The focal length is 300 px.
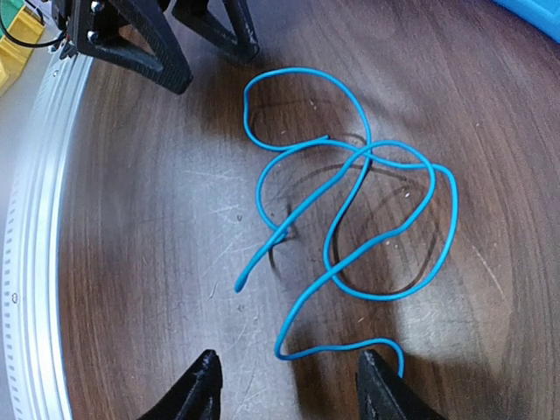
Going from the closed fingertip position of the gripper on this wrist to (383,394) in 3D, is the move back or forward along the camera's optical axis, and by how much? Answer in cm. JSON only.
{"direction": "back", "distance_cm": 2.6}

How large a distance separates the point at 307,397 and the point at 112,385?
125 millimetres

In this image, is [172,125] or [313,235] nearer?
[313,235]

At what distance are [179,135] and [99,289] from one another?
0.112 m

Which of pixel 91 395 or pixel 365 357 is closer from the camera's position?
pixel 365 357

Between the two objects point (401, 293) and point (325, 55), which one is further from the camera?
point (325, 55)

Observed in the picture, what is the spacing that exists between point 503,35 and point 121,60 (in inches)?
8.64

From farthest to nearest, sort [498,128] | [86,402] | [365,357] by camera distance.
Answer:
[86,402] → [498,128] → [365,357]

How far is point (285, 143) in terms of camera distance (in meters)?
0.147

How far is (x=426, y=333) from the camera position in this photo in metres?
0.104

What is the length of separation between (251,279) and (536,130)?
160 millimetres

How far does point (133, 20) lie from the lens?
101 mm

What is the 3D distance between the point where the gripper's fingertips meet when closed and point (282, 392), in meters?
0.035

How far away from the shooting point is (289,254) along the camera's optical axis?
131 millimetres

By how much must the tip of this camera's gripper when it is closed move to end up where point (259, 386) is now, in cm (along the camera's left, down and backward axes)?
(1.3, 2.6, -2.6)

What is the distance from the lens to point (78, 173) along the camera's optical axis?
20.0 centimetres

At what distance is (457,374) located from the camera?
95 mm

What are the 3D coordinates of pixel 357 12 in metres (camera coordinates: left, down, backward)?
(-0.047, -0.125, -0.158)

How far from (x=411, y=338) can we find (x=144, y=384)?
14.2cm

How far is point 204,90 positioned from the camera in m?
0.176

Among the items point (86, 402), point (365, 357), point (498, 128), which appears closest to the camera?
point (365, 357)

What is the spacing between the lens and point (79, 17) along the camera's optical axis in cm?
10.2

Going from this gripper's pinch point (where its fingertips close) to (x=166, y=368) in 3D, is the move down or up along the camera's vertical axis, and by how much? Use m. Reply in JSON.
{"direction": "down", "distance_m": 0.031}

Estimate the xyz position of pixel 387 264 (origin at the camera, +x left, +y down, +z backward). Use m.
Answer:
(-0.043, 0.023, -0.117)

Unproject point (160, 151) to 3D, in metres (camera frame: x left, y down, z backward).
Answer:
(0.077, -0.035, -0.173)

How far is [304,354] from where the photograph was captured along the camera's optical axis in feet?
0.383

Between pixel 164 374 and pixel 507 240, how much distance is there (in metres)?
0.180
